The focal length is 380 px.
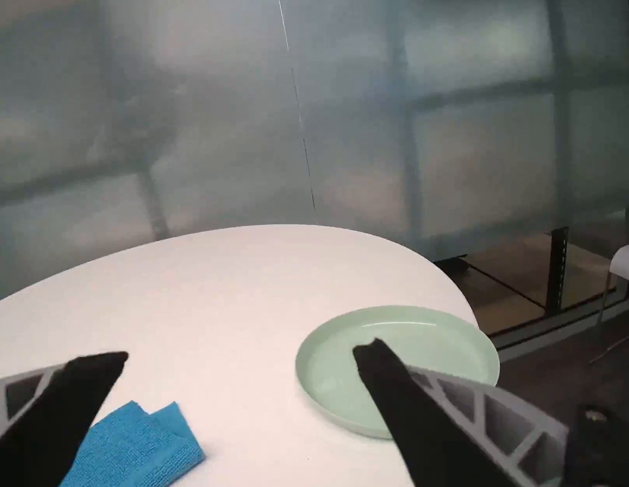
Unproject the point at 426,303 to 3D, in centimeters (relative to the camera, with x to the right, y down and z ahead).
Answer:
(13.9, 7.2, 48.4)

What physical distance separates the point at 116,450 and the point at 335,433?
196 millimetres

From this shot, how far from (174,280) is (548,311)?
5.121ft

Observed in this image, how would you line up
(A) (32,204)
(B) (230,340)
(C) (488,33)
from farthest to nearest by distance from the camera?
(C) (488,33), (A) (32,204), (B) (230,340)

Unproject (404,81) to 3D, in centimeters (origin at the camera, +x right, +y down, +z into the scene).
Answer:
(25.6, -44.8, 107.9)

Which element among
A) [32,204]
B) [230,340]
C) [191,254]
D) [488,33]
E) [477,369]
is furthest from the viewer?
[488,33]

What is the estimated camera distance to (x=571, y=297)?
5.428 feet

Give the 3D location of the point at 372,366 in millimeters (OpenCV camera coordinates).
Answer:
(16, 33, 103)

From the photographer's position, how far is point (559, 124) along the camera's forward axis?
126.9 centimetres

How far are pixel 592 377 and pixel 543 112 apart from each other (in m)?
0.89

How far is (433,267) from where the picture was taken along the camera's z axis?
1.892ft

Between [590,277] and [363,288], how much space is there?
1729mm

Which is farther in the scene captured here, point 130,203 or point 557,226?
point 557,226

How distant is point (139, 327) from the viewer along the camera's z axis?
51.2 centimetres

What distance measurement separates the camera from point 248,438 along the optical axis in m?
0.31

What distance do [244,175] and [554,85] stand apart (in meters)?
1.04

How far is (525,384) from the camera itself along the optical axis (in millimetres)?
1292

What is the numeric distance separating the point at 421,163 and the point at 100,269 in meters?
0.93

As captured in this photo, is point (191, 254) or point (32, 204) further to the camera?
point (32, 204)

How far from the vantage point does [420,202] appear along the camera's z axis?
1.20 m

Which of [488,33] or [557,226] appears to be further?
[557,226]

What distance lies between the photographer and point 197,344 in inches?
17.99

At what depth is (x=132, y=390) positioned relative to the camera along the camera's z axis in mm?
378
